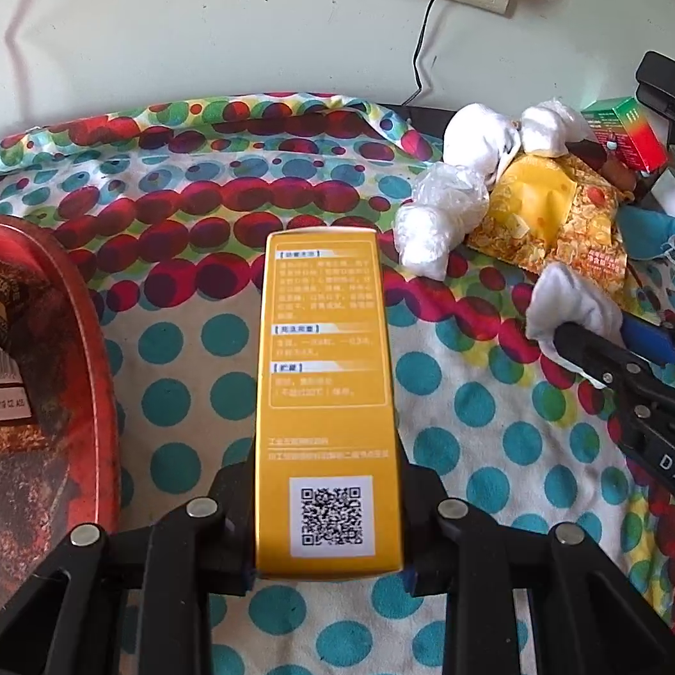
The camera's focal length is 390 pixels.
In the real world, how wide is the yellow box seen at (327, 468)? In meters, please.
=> 0.030 meters
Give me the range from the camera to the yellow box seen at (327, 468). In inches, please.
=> 3.1 inches
